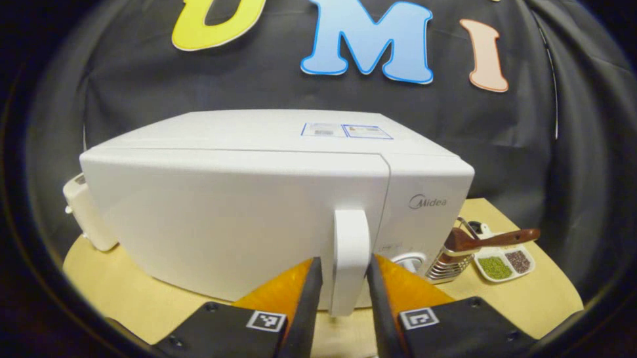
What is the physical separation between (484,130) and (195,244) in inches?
28.91

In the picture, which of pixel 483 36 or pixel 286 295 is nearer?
pixel 286 295

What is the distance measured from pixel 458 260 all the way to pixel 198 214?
0.342 meters

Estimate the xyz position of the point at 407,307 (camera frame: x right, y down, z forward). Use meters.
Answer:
(0.039, 0.070, 0.075)

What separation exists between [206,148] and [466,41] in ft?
2.436

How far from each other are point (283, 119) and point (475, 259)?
0.452 meters

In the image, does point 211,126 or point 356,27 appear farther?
point 356,27

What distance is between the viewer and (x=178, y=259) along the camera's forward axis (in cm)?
18.9

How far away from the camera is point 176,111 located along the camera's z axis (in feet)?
1.538

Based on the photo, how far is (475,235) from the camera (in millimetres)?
252

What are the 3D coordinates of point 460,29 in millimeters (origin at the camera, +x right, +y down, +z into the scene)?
(428, -523, 374)

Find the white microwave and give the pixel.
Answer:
[236, 212]

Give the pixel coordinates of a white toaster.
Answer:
(82, 212)

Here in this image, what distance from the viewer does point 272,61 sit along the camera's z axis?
0.451 meters

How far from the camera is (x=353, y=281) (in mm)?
131

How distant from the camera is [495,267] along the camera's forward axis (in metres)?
0.274

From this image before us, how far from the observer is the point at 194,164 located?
5.12 inches

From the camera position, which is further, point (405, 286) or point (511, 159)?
point (511, 159)

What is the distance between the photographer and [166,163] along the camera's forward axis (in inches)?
5.10
